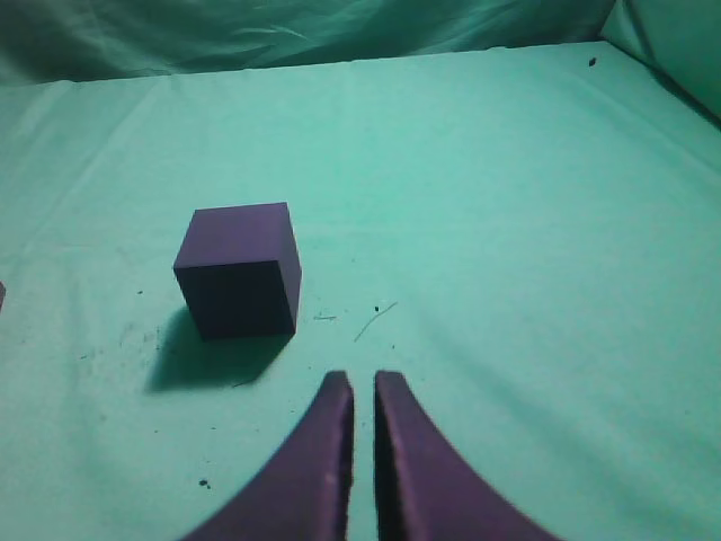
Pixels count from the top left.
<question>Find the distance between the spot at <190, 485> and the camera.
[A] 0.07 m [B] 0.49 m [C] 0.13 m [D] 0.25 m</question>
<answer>D</answer>
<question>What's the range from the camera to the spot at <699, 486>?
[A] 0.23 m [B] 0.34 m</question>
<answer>A</answer>
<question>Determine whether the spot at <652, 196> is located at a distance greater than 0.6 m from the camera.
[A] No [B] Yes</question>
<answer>A</answer>
